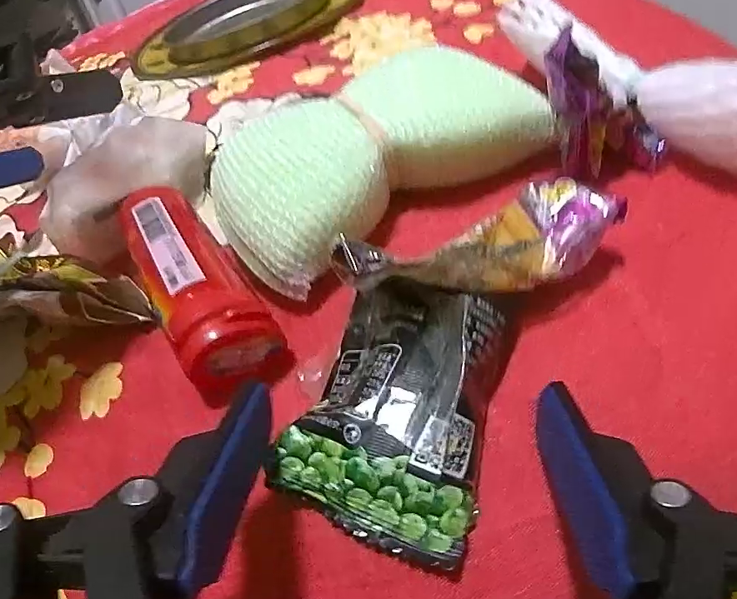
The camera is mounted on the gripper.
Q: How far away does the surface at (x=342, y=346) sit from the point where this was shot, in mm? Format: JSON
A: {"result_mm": 141}
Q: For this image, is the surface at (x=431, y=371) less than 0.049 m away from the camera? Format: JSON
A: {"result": false}
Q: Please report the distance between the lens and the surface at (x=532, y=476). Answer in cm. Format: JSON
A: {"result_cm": 11.7}
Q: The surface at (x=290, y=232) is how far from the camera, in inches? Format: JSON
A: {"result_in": 6.1}
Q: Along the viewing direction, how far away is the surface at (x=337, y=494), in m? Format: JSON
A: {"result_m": 0.113}
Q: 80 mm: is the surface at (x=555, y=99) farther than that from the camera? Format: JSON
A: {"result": true}
